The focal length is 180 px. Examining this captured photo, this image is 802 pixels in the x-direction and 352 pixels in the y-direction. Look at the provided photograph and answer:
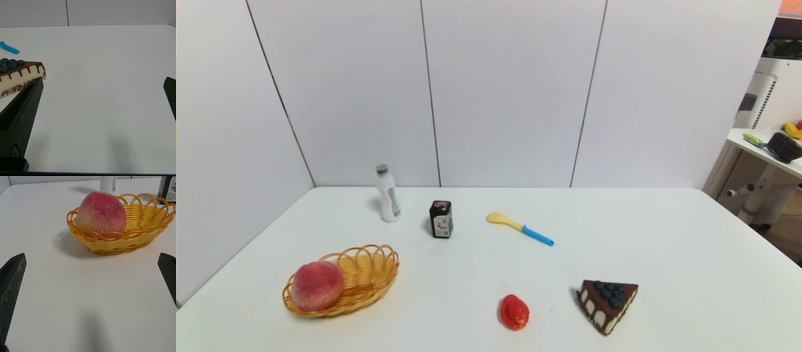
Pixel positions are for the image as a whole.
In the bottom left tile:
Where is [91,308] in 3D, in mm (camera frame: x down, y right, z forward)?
(53, 5, 220)

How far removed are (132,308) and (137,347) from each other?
47mm

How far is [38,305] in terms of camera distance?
0.223 meters

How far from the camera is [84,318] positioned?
0.686 feet

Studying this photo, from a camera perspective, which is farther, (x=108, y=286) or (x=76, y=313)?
(x=108, y=286)

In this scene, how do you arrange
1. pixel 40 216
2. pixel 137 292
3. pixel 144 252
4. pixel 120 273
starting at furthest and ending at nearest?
1. pixel 40 216
2. pixel 144 252
3. pixel 120 273
4. pixel 137 292

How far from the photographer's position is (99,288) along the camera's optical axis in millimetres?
243

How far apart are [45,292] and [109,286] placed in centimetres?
8.5

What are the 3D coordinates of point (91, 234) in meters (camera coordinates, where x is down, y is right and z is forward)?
(-0.043, 0.005, 0.265)

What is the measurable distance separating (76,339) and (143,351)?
0.067m

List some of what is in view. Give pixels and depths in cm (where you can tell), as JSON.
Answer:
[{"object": "peach", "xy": [101, 214], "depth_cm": 24.9}, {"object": "basket", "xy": [145, 224]}]

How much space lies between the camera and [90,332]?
0.196 metres

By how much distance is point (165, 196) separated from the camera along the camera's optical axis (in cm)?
41.9

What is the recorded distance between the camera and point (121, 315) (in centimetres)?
21.1

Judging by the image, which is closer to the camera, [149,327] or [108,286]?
[149,327]

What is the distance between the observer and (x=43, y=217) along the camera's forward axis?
0.404 m

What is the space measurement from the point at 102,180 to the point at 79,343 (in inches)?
15.51

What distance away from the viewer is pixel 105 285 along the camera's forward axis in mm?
247
